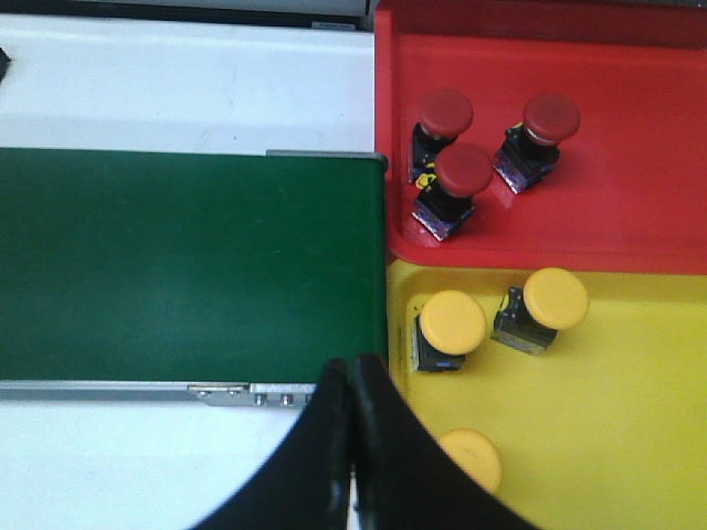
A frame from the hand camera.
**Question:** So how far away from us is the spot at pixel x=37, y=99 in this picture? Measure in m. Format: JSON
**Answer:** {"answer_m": 0.447}

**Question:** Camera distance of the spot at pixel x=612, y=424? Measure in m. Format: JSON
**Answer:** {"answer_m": 0.363}

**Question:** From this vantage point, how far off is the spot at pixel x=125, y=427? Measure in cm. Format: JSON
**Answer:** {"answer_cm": 35.1}

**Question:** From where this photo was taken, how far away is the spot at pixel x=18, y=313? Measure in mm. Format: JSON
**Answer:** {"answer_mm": 305}

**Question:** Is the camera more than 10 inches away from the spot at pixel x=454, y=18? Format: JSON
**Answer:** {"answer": true}

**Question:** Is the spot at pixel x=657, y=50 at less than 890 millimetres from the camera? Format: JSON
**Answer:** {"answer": true}

